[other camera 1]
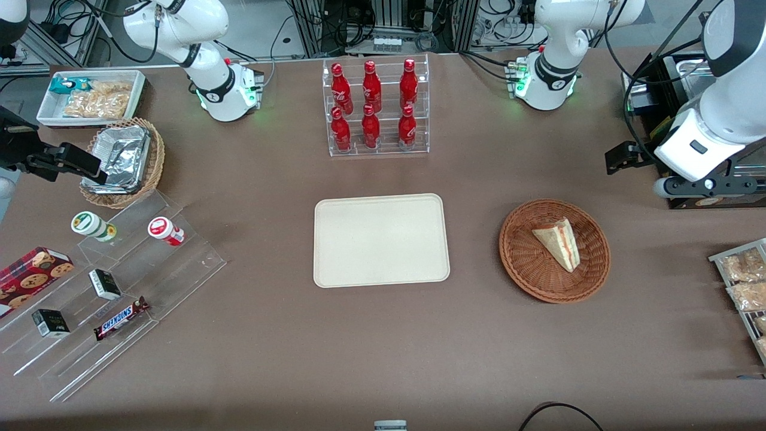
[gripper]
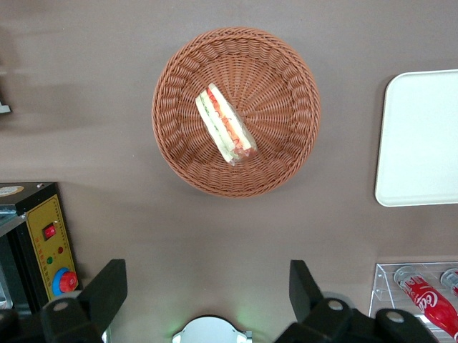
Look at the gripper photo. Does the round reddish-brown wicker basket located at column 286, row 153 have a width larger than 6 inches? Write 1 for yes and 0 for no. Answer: 1
